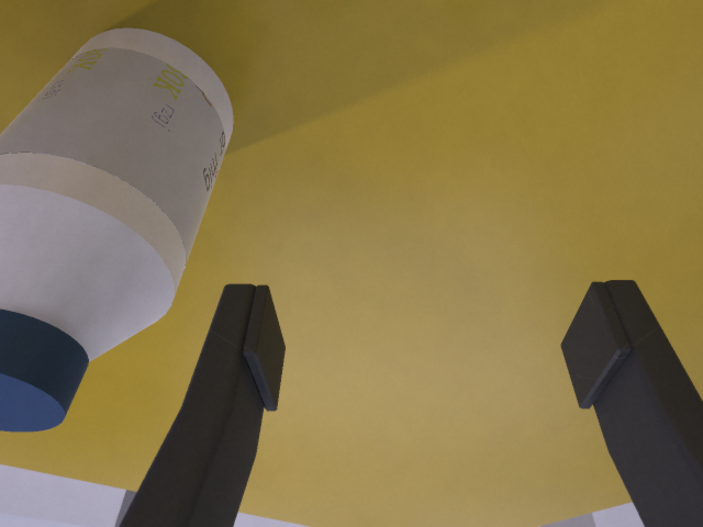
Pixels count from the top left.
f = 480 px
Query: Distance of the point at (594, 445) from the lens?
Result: 40.2 centimeters
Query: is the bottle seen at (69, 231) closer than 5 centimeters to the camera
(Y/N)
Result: N
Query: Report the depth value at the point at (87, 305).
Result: 11.1 centimeters
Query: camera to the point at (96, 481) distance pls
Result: 48.7 centimeters
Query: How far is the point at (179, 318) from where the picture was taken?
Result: 28.1 centimeters
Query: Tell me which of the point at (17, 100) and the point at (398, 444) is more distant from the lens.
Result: The point at (398, 444)
